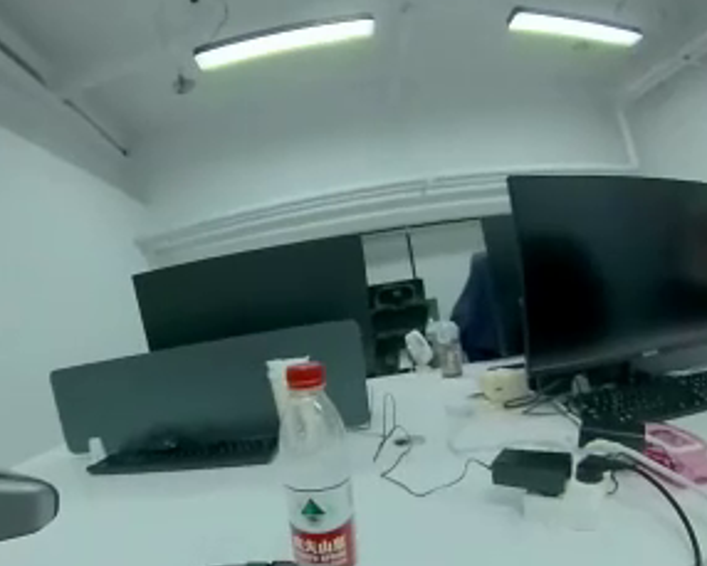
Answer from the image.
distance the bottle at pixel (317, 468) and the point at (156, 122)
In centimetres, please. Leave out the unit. 397.6
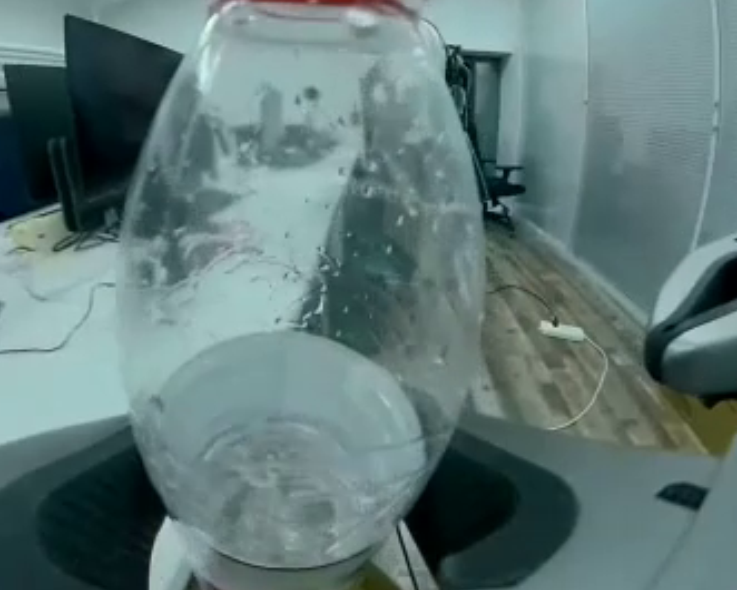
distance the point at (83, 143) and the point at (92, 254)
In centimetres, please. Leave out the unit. 23.2
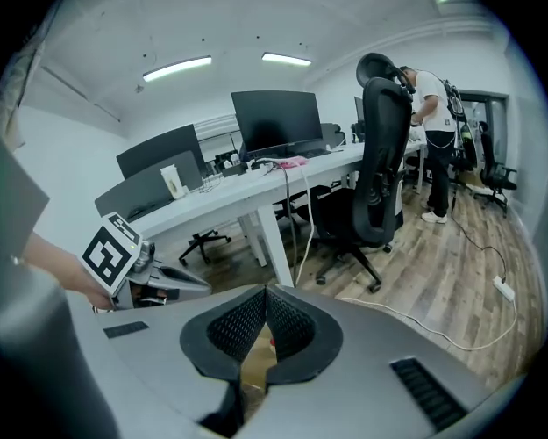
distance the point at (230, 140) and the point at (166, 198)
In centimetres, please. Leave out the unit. 322.2
